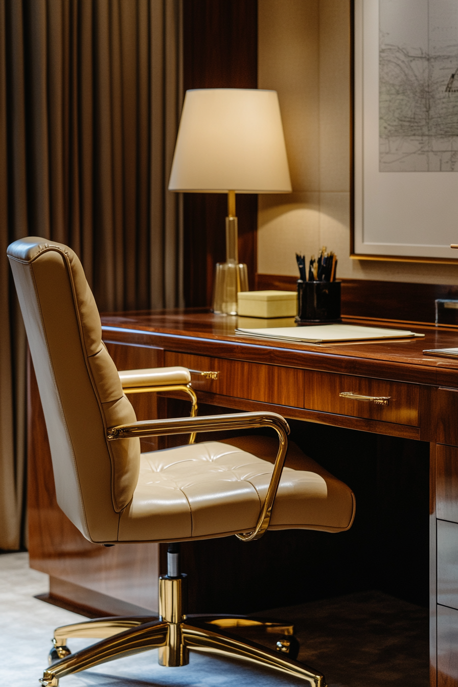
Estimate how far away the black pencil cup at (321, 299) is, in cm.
424.6
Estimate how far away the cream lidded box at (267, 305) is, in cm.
450.9
